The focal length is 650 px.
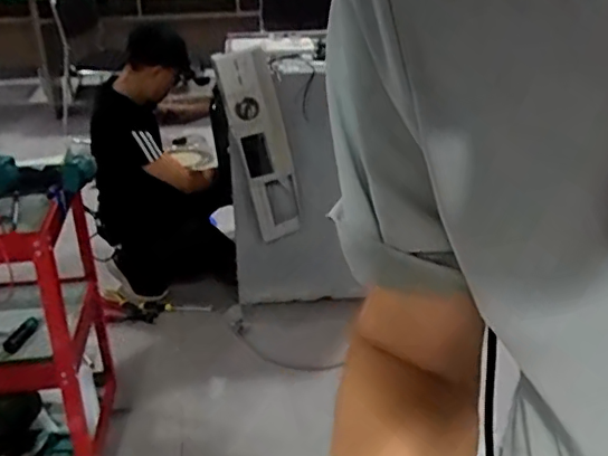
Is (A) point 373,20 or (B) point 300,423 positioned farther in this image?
(B) point 300,423

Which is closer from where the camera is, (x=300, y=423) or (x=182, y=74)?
(x=300, y=423)

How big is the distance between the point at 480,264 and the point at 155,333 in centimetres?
184.4

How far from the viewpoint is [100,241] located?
2.037 m

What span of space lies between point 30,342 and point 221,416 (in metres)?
0.517

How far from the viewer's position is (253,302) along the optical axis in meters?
2.043

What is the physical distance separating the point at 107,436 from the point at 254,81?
968 millimetres

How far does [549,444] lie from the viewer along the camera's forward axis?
35.9 centimetres

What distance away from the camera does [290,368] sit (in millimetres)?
1874

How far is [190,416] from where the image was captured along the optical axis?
1.674 metres

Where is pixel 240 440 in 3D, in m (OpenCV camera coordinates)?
(-0.159, 0.535, 1.627)

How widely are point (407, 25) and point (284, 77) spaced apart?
149.2cm

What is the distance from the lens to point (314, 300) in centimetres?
212.4

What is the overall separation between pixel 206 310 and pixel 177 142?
0.887 metres

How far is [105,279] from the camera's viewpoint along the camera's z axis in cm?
212.8

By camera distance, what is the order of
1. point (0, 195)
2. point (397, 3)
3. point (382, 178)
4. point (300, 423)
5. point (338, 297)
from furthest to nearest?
point (338, 297)
point (300, 423)
point (0, 195)
point (382, 178)
point (397, 3)

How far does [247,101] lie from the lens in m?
1.674

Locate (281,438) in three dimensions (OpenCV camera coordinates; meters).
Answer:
(-0.058, 0.537, 1.649)

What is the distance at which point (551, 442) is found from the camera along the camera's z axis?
0.356 metres

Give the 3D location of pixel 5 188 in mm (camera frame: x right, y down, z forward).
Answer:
(-625, -83, 1353)

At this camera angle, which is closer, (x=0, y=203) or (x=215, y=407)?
(x=0, y=203)

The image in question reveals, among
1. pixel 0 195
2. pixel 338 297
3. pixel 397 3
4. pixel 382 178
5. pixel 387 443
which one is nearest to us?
pixel 397 3

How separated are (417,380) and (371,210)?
0.117 meters
